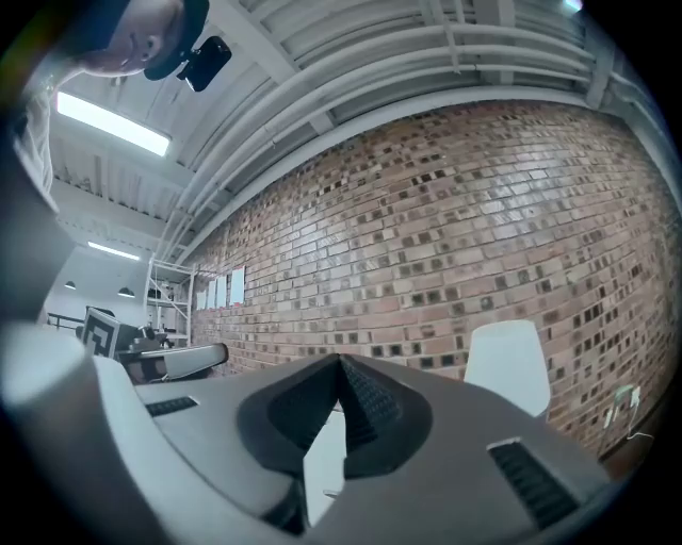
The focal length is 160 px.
What's the camera depth reading for the surface at (208, 310)? [metres] Number only.
=> 1.290
What's the camera depth reading for the surface at (465, 268)? [metres] Number only.
=> 0.497
What's the camera depth reading for the surface at (343, 191)? [metres] Number only.
=> 0.821
What's the camera depth reading for the surface at (475, 293)? [metres] Number only.
=> 0.464
What's the camera depth reading for the surface at (489, 261)? [metres] Number only.
=> 0.458
What's the camera depth reading for the surface at (200, 197)? [metres] Number only.
=> 1.294
Compute the depth of the surface at (290, 148) in camera coordinates. [metres] Number only.
=> 1.221
